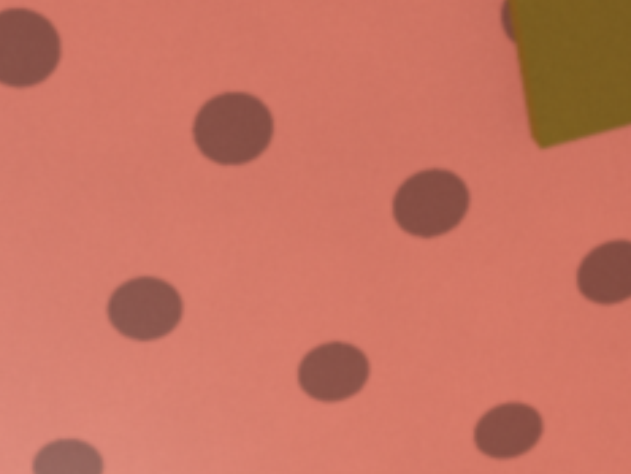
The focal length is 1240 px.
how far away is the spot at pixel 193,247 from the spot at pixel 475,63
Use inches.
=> ~2.1in
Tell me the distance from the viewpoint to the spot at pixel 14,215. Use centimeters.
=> That's 19.3cm.
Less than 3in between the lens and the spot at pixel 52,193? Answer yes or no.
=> No.
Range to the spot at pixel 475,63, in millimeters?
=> 193mm or so.
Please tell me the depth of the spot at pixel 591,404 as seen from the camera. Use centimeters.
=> Estimated at 22.9cm.
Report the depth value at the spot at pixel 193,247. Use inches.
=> The spot at pixel 193,247 sits about 7.9in away.
